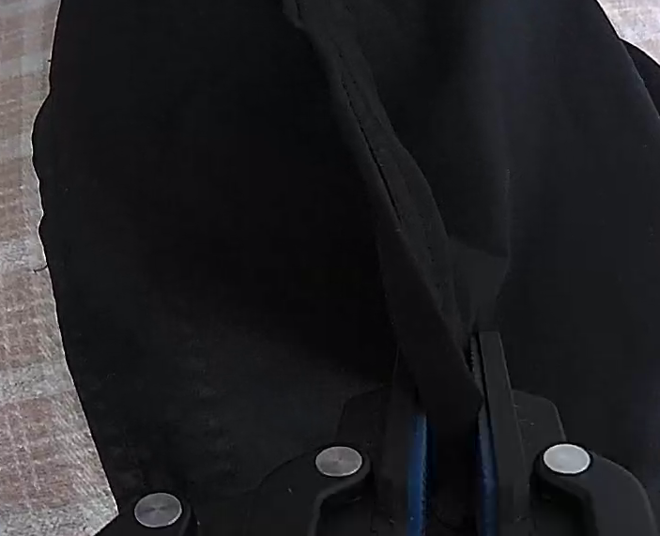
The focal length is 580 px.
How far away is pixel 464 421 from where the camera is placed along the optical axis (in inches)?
3.52

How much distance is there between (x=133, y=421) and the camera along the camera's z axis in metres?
0.156

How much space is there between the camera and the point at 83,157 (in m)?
0.194

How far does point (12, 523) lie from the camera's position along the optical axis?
0.488 ft

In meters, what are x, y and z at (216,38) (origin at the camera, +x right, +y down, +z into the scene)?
(-0.047, -0.087, 0.211)

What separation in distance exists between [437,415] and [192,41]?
0.178 metres

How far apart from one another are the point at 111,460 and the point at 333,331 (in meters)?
0.078

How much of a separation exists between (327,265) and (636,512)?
12.6 cm

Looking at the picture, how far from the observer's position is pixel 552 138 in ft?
0.603

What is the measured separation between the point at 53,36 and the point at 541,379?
0.252 metres

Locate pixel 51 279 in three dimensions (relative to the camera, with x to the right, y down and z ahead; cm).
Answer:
(-9.7, 0.6, 18.4)

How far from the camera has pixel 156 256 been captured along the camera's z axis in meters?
0.177

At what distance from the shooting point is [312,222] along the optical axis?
0.182 meters

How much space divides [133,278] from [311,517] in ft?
0.410

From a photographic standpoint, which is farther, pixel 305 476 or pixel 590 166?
pixel 590 166

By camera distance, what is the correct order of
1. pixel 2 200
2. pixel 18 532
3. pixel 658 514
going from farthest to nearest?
pixel 2 200 → pixel 18 532 → pixel 658 514

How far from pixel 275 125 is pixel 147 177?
0.048 m

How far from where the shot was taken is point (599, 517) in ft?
0.196

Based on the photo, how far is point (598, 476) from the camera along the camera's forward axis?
67 millimetres

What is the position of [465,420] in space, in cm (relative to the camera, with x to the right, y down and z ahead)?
(2.1, 2.5, 8.9)

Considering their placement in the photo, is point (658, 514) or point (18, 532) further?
point (18, 532)

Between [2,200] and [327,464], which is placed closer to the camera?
[327,464]

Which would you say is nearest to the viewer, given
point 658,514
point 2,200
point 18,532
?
point 658,514
